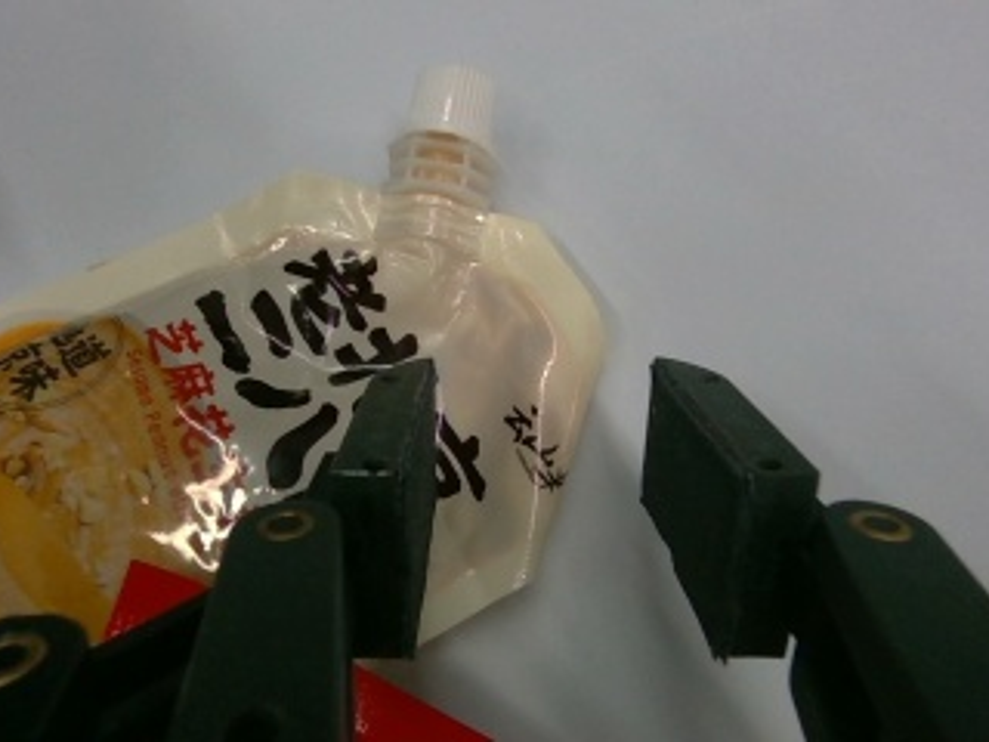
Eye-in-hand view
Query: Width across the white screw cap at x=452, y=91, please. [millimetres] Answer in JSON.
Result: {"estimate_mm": 15}
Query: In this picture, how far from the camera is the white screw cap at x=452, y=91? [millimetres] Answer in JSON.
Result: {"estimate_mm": 130}
